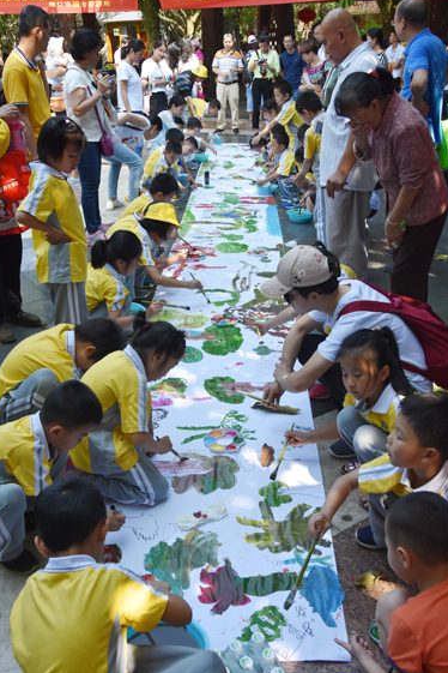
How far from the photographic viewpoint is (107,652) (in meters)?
1.21

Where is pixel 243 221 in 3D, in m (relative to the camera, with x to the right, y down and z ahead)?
(0.19, -1.09, 5.38)

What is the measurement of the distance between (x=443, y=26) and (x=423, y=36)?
7.17 metres

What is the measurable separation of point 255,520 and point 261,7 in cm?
1455

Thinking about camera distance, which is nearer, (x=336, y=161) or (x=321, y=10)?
(x=336, y=161)

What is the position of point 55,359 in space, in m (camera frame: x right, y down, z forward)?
(-0.64, 0.09, 2.14)

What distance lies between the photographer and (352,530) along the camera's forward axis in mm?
2017

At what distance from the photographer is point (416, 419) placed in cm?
158

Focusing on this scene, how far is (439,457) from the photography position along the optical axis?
1576mm

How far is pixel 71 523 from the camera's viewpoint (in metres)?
1.33

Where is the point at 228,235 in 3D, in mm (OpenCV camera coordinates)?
(38, -893, 5023)

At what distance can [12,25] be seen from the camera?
1972cm

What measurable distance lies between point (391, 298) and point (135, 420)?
106cm

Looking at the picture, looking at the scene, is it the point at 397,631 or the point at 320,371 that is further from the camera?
the point at 320,371

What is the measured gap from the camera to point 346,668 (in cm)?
156

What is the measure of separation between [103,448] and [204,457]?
490mm

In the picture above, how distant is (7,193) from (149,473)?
1.89 m

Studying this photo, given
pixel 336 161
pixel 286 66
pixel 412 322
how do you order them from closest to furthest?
pixel 412 322
pixel 336 161
pixel 286 66

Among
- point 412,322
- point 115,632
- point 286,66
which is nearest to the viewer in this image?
point 115,632

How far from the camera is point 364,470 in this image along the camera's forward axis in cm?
173

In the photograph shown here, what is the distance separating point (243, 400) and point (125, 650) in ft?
5.25

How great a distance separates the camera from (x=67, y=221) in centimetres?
285
